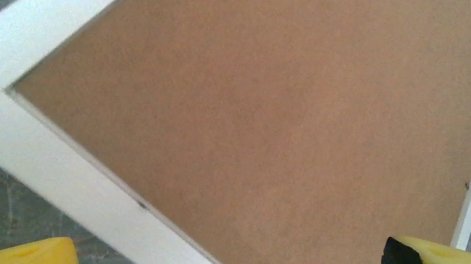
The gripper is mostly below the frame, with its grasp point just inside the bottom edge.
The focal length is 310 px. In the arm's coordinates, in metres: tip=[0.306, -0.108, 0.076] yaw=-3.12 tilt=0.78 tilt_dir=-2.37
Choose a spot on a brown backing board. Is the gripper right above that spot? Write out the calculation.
Brown backing board: at (286, 95)
Going straight down, the gripper lands at: (164, 224)
Offset right in the picture ≈ 0.075 m
Offset up in the picture ≈ 0.062 m
Picture right, in the arm's axes = (cos(yaw), sin(yaw)) = (cos(-3.12), sin(-3.12)) = (-1.000, -0.022)
Picture up, in the arm's axes = (-sin(yaw), cos(yaw)) = (0.022, -1.000)
Move = offset right · picture right + offset up · picture up = 0.075 · (-1.000, -0.022) + 0.062 · (0.022, -1.000) = (-0.074, -0.064) m
New position = tip + move = (0.306, -0.108) + (-0.074, -0.064) = (0.232, -0.172) m
Length of the move = √((-0.074)² + (-0.064)²) = 0.098 m
Lined up (within 0.02 m)? 0.098 ≥ 0.02, so no
